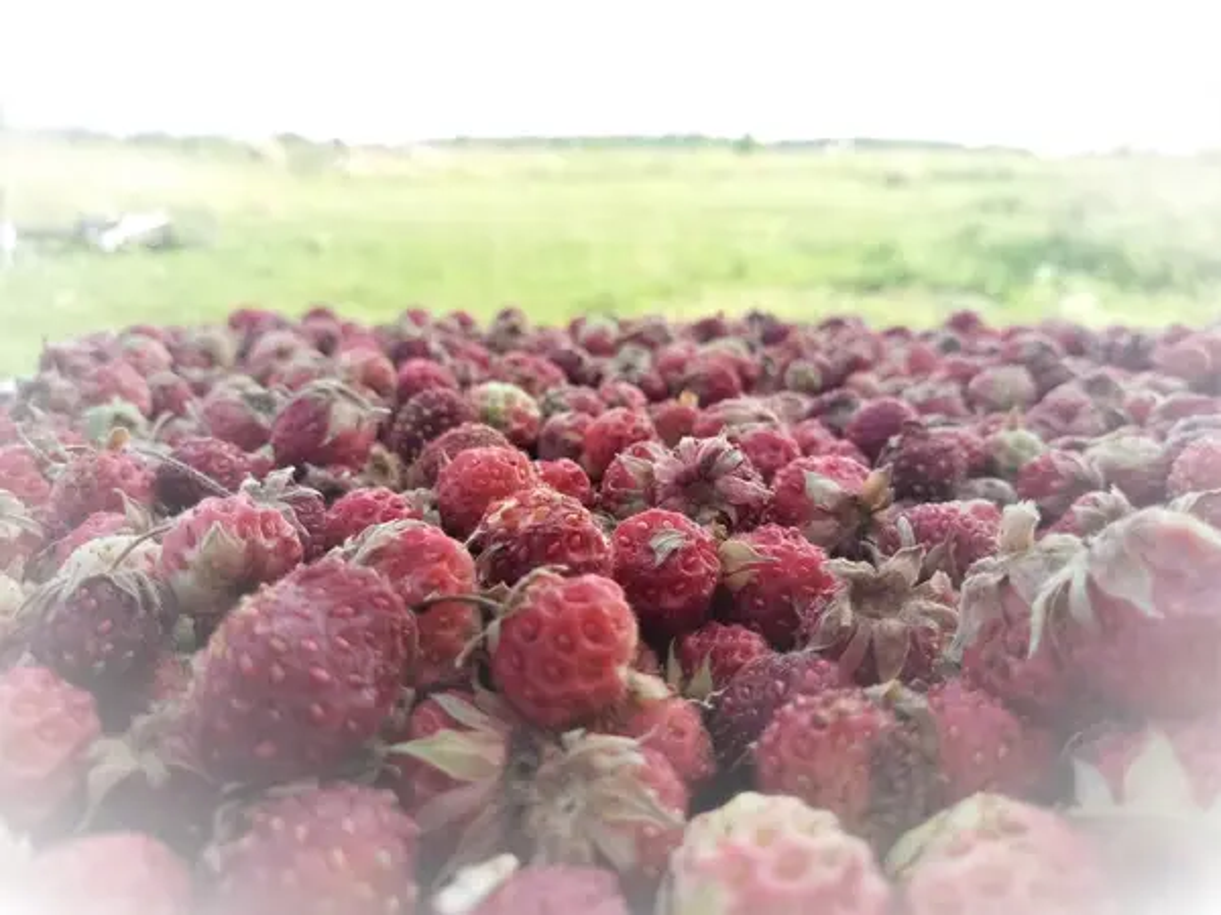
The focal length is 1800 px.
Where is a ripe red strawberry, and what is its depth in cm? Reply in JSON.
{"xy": [300, 674], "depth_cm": 12.5}
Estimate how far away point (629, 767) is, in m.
0.124
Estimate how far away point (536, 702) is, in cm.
12.8
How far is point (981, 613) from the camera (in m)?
0.134
